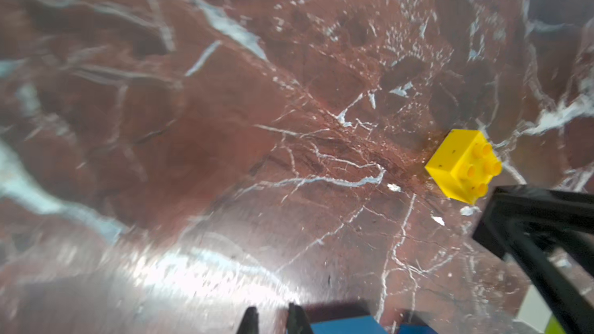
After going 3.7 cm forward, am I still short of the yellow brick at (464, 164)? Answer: Yep
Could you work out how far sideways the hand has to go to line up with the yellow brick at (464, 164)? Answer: Right 0.118 m
